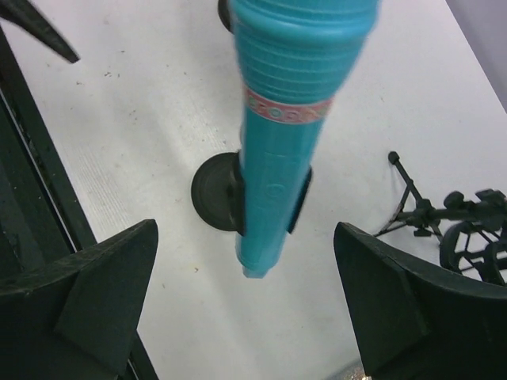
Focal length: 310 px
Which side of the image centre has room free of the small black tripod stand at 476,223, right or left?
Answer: left
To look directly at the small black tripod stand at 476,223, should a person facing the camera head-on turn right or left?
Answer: left
